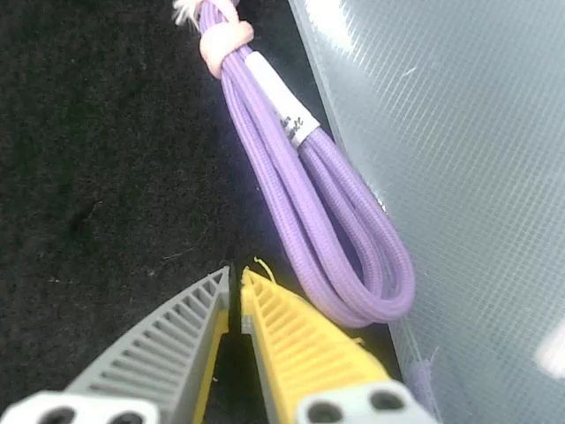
(1) At what distance from the camera does the spot at pixel x=126, y=271 appear (centimeters)? Leave out the unit.
Solution: 13.3
(2) quick check: the spot at pixel x=316, y=104 or the spot at pixel x=331, y=407 closer to cam?
Solution: spot at pixel x=331, y=407
(3) Camera distance of the spot at pixel x=284, y=104 (centimeters)? Leave out the unit.
Solution: 12.8
(4) Tell me the distance from the viewpoint to the spot at pixel x=270, y=28. In centimeters, please. Leave out the unit.
Solution: 14.2
(5) How far are the spot at pixel x=214, y=295 and the spot at pixel x=316, y=104 from each other (centimeters)? Leave out the unit.
Solution: 7.4
